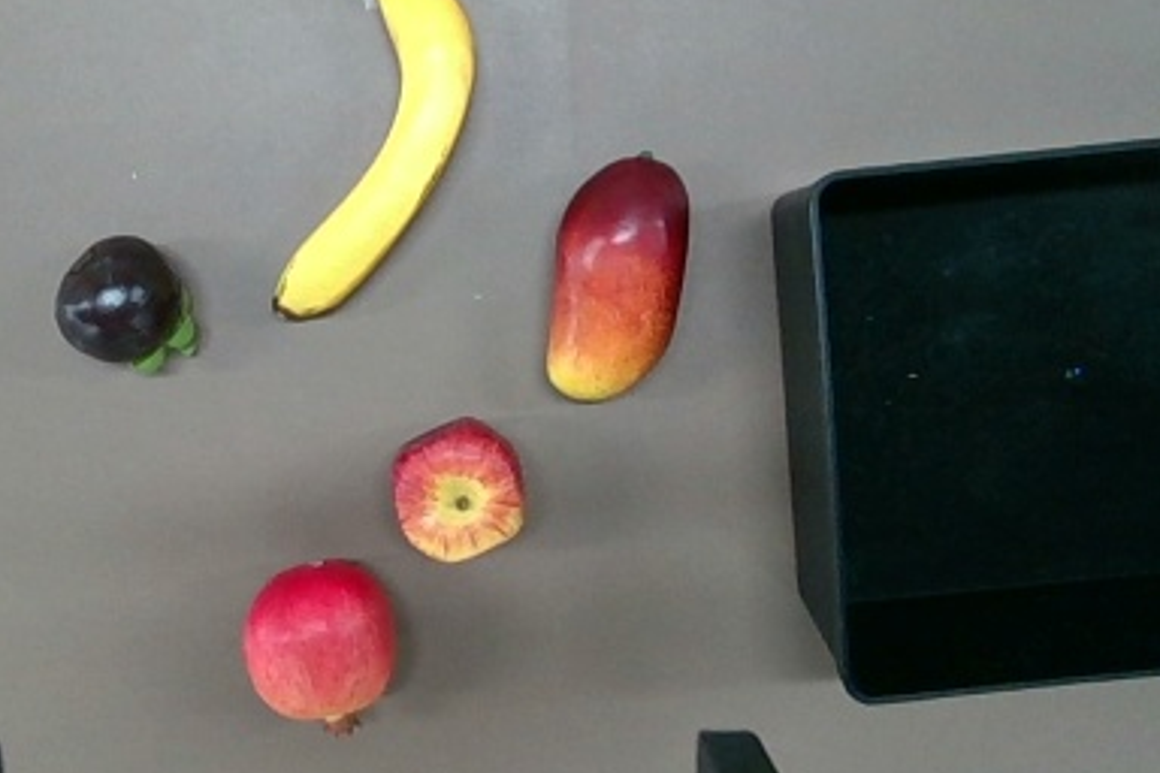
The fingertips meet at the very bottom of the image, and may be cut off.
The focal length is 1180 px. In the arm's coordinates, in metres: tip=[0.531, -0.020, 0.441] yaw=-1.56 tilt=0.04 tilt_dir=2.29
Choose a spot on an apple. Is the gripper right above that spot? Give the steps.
Apple: at (457, 493)
Going straight down, the gripper lands at: (438, 343)
Offset right in the picture ≈ 0.009 m
Offset up in the picture ≈ -0.065 m
Picture right, in the arm's axes = (cos(yaw), sin(yaw)) = (cos(-1.56), sin(-1.56)) = (0.011, -1.000)
Picture up, in the arm's axes = (-sin(yaw), cos(yaw)) = (1.000, 0.011)
Move = offset right × picture right + offset up × picture up = 0.009 × (0.011, -1.000) + (-0.065) × (1.000, 0.011) = (-0.065, -0.010) m
New position = tip + move = (0.531, -0.020) + (-0.065, -0.010) = (0.466, -0.030) m
Length of the move = √((-0.065)² + (-0.010)²) = 0.066 m
Lined up (within 0.02 m)? 0.066 ≥ 0.02, so no
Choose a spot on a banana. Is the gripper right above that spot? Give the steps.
Banana: at (427, 125)
Going straight down, the gripper lands at: (438, 343)
Offset right in the picture ≈ -0.003 m
Offset up in the picture ≈ 0.110 m
Picture right, in the arm's axes = (cos(yaw), sin(yaw)) = (cos(-1.56), sin(-1.56)) = (0.011, -1.000)
Picture up, in the arm's axes = (-sin(yaw), cos(yaw)) = (1.000, 0.011)
Move = offset right × picture right + offset up × picture up = -0.003 × (0.011, -1.000) + 0.110 × (1.000, 0.011) = (0.110, 0.004) m
New position = tip + move = (0.531, -0.020) + (0.110, 0.004) = (0.641, -0.016) m
Length of the move = √(0.110² + 0.004²) = 0.110 m
Lined up (within 0.02 m)? 0.110 ≥ 0.02, so no
